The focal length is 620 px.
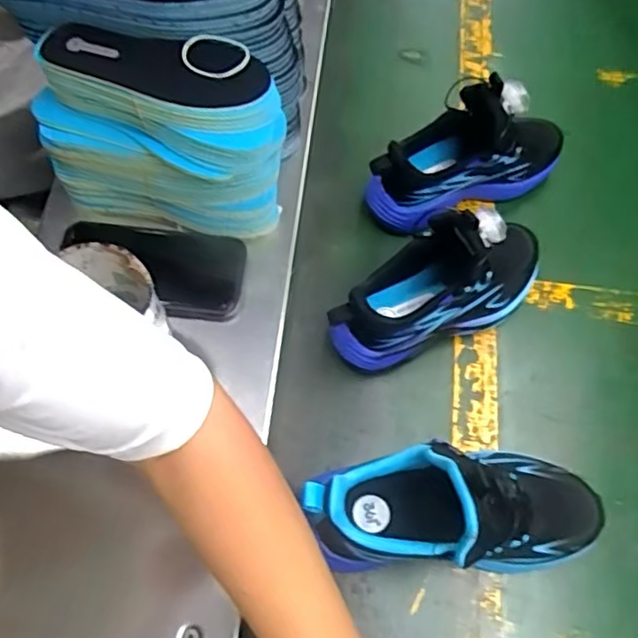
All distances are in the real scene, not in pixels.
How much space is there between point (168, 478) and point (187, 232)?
0.991 ft

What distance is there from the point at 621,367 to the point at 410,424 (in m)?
0.206

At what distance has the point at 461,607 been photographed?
47.1 cm

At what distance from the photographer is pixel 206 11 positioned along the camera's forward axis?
1.535 ft

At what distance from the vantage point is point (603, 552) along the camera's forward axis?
491 millimetres

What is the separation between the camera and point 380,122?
65.7 cm

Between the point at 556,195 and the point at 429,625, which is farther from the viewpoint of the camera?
the point at 556,195

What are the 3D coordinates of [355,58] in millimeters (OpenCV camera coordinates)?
(43, -304, 716)

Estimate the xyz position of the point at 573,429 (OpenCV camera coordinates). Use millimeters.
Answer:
(222, 96, 537)

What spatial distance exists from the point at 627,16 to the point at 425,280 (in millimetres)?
483

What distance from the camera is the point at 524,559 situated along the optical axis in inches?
17.64

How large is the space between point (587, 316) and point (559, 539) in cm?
22.5

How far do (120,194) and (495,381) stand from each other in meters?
0.377

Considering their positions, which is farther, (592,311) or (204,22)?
(592,311)

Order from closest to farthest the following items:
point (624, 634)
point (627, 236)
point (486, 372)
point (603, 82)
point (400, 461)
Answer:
point (400, 461)
point (624, 634)
point (486, 372)
point (627, 236)
point (603, 82)

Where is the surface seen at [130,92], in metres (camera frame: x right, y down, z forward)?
(-0.140, -0.169, 0.459)

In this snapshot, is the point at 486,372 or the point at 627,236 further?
the point at 627,236

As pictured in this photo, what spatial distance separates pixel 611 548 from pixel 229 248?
40.9 cm

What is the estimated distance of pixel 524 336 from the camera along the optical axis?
57.3 cm

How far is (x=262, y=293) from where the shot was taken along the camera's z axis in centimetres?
65.5

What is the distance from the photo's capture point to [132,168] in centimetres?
51.6

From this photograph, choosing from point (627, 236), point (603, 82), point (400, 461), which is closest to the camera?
point (400, 461)

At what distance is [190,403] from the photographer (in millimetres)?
313
